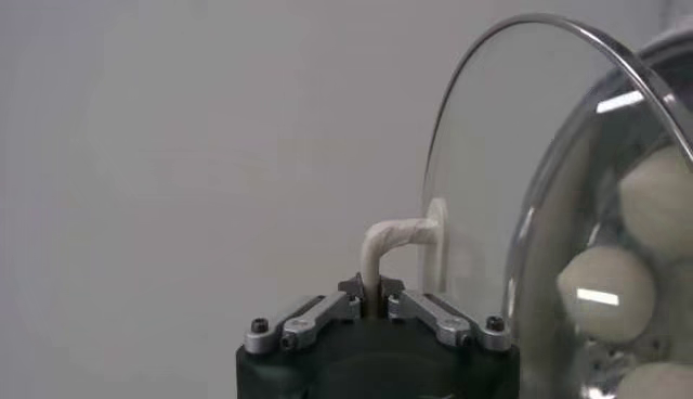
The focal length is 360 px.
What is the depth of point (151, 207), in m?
0.54
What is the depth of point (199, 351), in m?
0.53
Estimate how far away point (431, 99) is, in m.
0.53
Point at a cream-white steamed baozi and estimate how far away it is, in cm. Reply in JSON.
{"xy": [604, 282], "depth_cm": 27.6}
